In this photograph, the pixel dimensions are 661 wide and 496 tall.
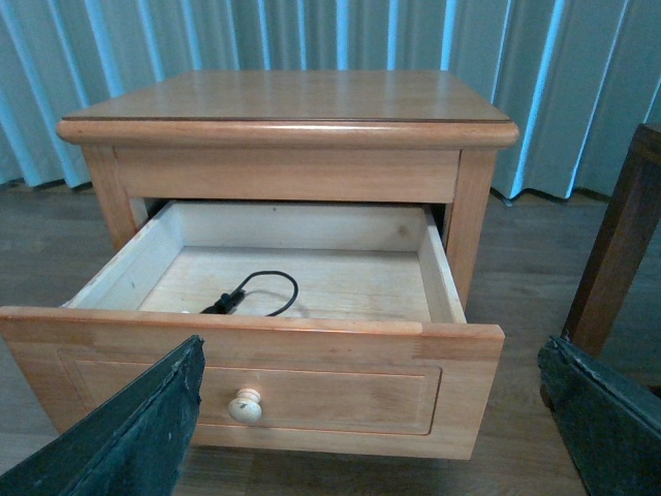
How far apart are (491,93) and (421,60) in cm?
23.3

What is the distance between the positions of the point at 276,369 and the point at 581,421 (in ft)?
0.809

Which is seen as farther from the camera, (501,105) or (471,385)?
(501,105)

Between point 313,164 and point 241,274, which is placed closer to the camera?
point 313,164

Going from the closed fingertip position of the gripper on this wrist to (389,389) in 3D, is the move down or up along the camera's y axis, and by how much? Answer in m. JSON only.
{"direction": "down", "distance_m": 0.080}

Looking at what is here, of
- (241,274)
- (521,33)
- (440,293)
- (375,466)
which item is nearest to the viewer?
(440,293)

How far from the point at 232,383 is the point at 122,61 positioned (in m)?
1.316

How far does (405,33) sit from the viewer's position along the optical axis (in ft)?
3.856

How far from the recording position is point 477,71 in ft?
3.961

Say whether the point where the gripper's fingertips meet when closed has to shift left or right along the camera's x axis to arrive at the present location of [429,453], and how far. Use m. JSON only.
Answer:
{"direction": "right", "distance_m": 0.075}

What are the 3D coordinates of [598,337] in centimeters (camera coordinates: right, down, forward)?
(40.5, 12.8, 61.7)

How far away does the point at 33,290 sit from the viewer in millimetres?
1026

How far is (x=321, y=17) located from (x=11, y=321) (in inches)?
44.99

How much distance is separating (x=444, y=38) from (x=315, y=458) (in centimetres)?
113.0

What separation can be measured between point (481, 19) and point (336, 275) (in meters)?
1.003

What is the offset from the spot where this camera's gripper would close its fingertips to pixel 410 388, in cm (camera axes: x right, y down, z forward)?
(5.2, 7.9, 20.8)

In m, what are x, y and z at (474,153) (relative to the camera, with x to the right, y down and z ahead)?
(0.147, -0.102, 0.421)

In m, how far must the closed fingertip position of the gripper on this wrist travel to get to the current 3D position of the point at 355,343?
0.193

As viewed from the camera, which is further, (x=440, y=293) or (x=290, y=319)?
(x=440, y=293)

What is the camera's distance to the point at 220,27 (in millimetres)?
1193

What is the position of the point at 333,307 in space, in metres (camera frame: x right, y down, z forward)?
(0.002, 0.062, 0.473)

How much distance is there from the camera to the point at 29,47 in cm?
128.0

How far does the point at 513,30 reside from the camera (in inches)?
46.22

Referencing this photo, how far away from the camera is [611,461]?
7.9 cm

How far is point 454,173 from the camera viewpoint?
0.434 m

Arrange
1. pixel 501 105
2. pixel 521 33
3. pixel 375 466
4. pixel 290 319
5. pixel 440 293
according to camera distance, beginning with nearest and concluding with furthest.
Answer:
pixel 290 319 < pixel 440 293 < pixel 375 466 < pixel 521 33 < pixel 501 105

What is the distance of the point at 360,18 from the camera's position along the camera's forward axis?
115.9cm
